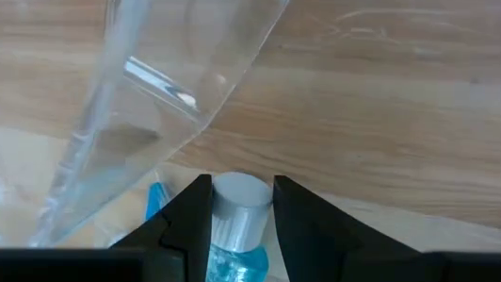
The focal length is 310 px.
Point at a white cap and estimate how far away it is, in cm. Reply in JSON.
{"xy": [242, 191], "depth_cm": 10.6}
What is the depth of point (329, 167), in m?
0.108
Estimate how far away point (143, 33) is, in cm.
11.8
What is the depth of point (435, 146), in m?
0.094
